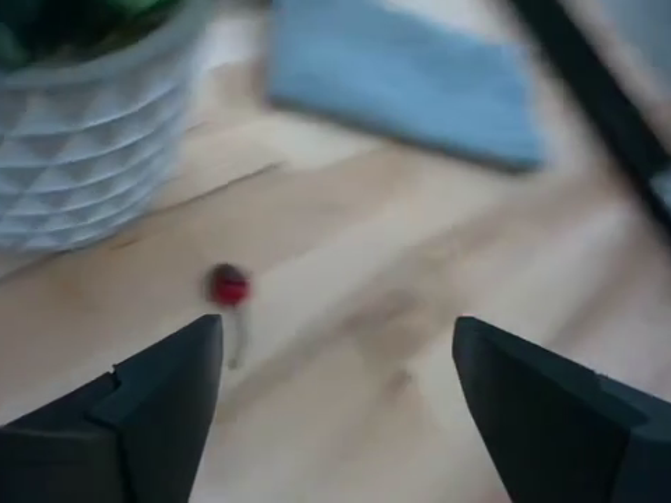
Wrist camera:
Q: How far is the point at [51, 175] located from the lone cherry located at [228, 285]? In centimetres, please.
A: 10.1 cm
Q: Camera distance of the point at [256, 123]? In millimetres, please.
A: 280 mm
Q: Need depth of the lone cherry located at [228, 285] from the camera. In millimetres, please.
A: 222 mm
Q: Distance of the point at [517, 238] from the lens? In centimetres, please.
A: 35.6 cm
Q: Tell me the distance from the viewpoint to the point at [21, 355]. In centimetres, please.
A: 18.3 cm
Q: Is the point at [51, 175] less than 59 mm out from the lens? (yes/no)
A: No
